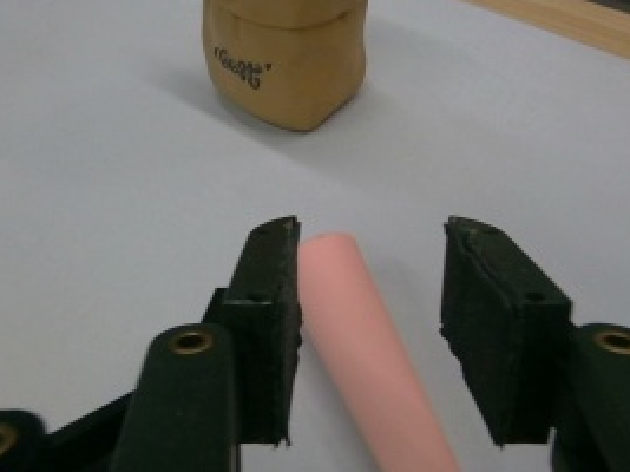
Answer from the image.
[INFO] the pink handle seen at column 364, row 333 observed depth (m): 0.155
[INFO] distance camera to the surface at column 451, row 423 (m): 0.169
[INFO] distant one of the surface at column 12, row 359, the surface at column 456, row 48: surface at column 456, row 48
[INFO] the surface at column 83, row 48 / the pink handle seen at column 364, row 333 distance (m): 0.266
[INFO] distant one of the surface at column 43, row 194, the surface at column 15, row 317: surface at column 43, row 194
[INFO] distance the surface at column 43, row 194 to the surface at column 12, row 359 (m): 0.083
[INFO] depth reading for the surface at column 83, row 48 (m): 0.314
